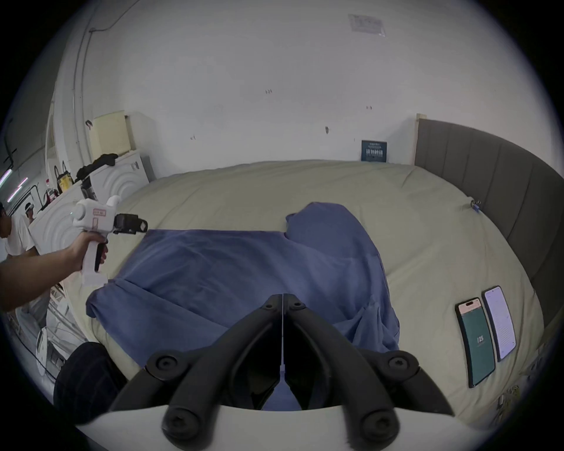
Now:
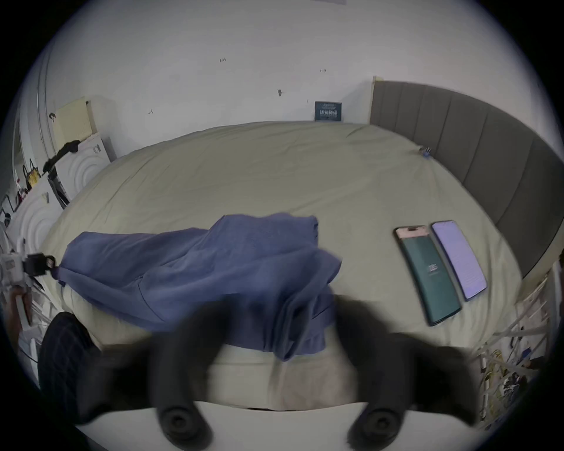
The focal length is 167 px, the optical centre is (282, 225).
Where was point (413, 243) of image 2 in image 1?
[468, 318]
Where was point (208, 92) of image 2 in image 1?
[254, 124]
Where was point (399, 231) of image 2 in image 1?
[460, 307]
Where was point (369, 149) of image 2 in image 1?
[427, 205]
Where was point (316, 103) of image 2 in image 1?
[363, 142]
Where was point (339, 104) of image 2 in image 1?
[385, 143]
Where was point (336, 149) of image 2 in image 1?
[398, 205]
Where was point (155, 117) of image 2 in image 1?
[198, 143]
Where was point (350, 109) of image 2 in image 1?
[394, 148]
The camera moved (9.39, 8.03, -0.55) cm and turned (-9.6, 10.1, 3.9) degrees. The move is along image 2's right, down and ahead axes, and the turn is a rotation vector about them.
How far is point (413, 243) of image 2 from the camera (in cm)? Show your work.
Same point in image 1: (468, 318)
Lens distortion: too large to triangulate
Depth ≈ 21.1 cm
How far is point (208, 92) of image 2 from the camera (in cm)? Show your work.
Same point in image 1: (254, 124)
Lens distortion: too large to triangulate
Depth ≈ 79.0 cm
